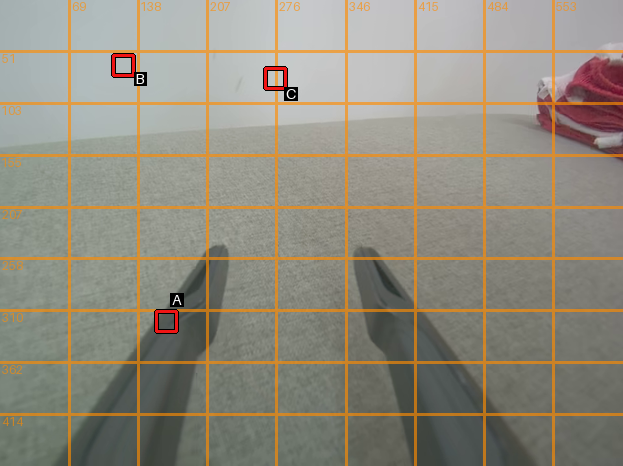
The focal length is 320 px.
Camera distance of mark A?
0.071 m
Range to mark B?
0.354 m
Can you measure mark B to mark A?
0.408 m
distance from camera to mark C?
0.462 m
